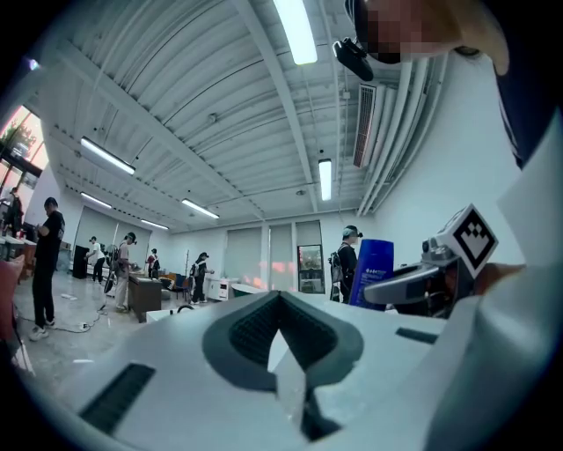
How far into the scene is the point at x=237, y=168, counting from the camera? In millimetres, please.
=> Around 2330 mm.
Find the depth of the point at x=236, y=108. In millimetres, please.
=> It's 1272 mm away.
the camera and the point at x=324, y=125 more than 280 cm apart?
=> no
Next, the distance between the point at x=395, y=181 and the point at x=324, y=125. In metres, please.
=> It's about 1.646 m.
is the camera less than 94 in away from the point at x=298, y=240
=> no
